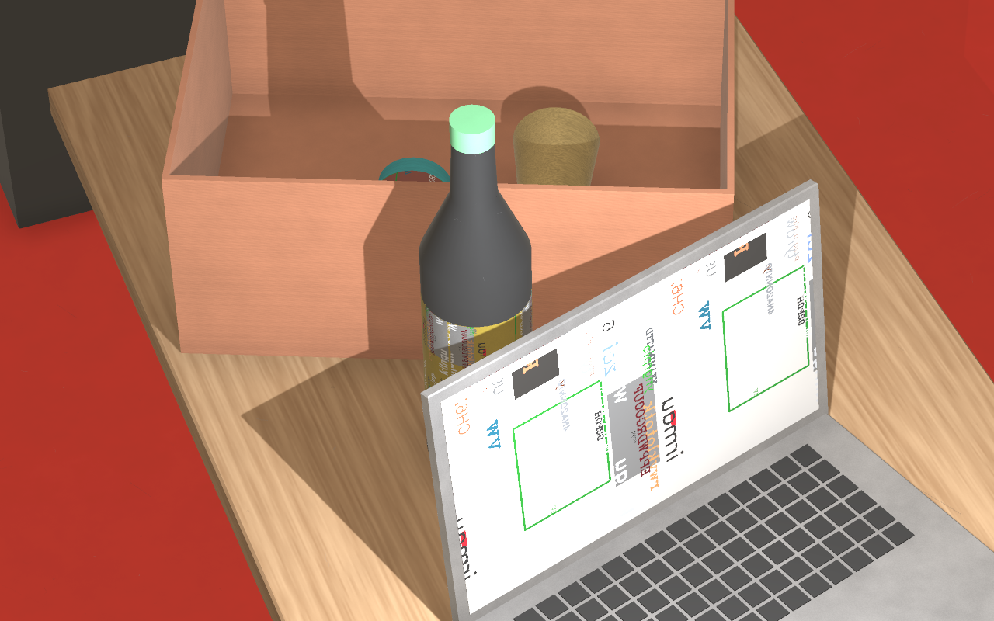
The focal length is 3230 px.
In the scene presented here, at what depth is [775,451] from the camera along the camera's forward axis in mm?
2279

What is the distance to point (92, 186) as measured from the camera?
251.4 centimetres

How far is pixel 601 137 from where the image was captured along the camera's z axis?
2542 millimetres

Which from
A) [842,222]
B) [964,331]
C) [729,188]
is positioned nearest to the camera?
[729,188]

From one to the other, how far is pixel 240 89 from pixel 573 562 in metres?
0.58

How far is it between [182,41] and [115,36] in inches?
3.25

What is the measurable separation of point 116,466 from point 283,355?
1.19 m

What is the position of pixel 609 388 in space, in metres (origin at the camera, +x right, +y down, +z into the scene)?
(0.075, 0.052, 2.146)

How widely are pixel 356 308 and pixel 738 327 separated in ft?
0.98

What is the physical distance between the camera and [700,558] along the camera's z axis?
2.21 metres

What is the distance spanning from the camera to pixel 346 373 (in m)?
2.36

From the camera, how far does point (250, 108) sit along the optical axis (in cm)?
257.4

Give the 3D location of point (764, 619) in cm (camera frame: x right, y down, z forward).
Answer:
(17.9, 20.8, 216.6)

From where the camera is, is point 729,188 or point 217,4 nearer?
point 729,188

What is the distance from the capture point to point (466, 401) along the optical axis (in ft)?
6.77

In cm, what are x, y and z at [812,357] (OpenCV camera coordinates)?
(22.2, 3.3, 226.6)

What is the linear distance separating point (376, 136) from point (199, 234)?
29.1cm

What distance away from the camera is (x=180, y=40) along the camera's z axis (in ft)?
12.17

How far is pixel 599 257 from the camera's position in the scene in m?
2.29

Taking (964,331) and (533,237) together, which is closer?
(533,237)

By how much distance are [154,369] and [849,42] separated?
3.303 ft

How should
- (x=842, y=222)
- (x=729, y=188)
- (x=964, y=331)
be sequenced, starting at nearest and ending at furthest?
(x=729, y=188) < (x=842, y=222) < (x=964, y=331)

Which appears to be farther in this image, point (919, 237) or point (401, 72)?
point (919, 237)
